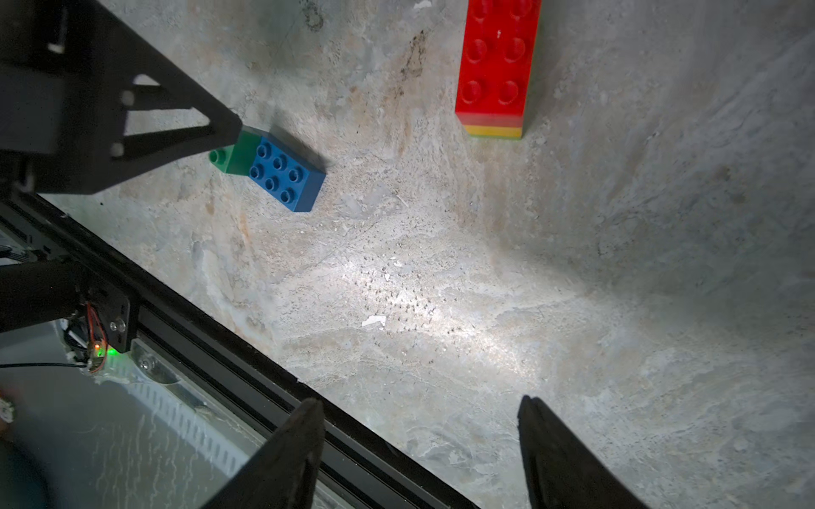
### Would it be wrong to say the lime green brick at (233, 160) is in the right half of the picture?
yes

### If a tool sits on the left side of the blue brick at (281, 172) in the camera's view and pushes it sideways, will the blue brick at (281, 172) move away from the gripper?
no

